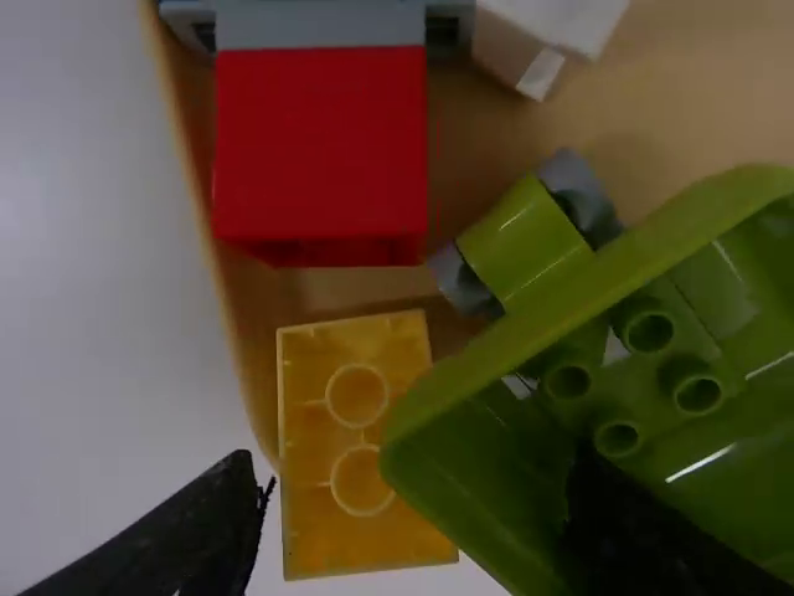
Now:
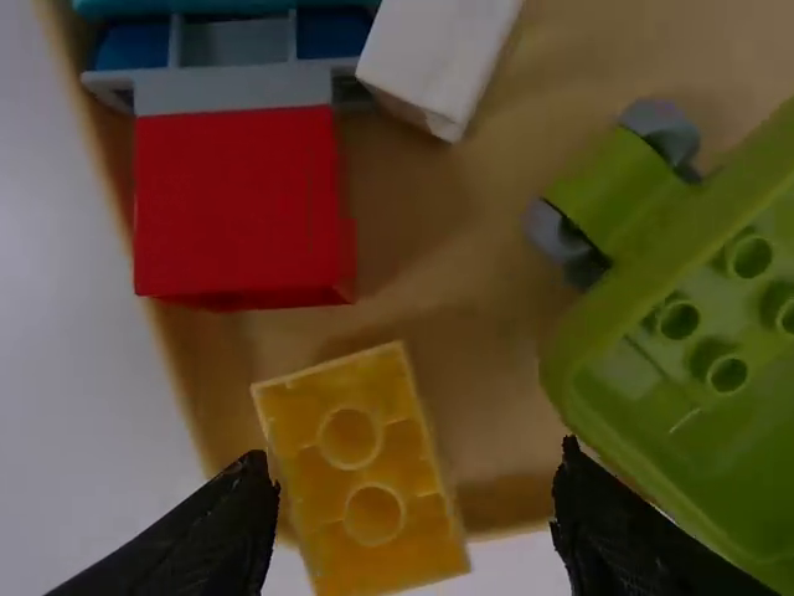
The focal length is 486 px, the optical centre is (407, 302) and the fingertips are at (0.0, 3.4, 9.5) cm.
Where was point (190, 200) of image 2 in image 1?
[270, 140]
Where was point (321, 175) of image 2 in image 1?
[410, 119]
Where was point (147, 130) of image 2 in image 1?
[228, 66]
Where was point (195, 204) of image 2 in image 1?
[275, 144]
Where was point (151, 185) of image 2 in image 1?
[232, 123]
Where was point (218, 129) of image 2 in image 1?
[304, 66]
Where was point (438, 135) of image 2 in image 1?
[522, 91]
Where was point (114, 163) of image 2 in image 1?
[187, 111]
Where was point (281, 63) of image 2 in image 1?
out of view
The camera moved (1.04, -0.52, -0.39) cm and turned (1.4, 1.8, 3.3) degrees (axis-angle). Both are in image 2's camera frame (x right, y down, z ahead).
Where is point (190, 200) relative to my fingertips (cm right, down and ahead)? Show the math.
In image 1: (270, 140)
Lens distortion: small
Corrected for the turn = (270, 140) rotated by (-1.4, -1.8, -3.3) degrees = (246, 160)
Disparity in x = 246 - 190 = 56 px
Pixels from centre = 246 - 407 = -161 px
Depth = (focal length × move right - pixels from centre × move ahead) / disparity = (486 × 1.04 - (-161) × (-0.39)) / 56 = (505.44 - 62.79) / 56 = 442.65 / 56 = 7.9 cm
Right of the camera = (x - centre x) × depth / focal length = (190 - 407) × 7.9 / 486 = -3.5 cm
Down from the camera = (y - centre y) × depth / focal length = (200 - 302) × 7.9 / 486 = -1.7 cm
From the fingertips = (right, down, depth) - fingertips = (-3.5, -1.7, 7.9) - (0.0, 3.4, 9.5) = (-3.5, -5.1, -1.6) cm
Between the fingers? no
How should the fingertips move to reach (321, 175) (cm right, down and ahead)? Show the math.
In image 1: (410, 119)
Lens distortion: small
Corrected for the turn = (410, 119) rotated by (-1.4, -1.8, -3.3) degrees = (385, 133)
Disparity in x = 385 - 321 = 64 px
Pixels from centre = 385 - 407 = -22 px
Depth = (focal length × move right - pixels from centre × move ahead) / disparity = (486 × 1.04 - (-22) × (-0.39)) / 64 = (505.44 - 8.58) / 64 = 496.86 / 64 = 7.8 cm
Right of the camera = (x - centre x) × depth / focal length = (321 - 407) × 7.8 / 486 = -1.4 cm
Down from the camera = (y - centre y) × depth / focal length = (175 - 302) × 7.8 / 486 = -2.0 cm
From the fingertips = (right, down, depth) - fingertips = (-1.4, -2.0, 7.8) - (0.0, 3.4, 9.5) = (-1.4, -5.4, -1.7) cm
Between the fingers? no
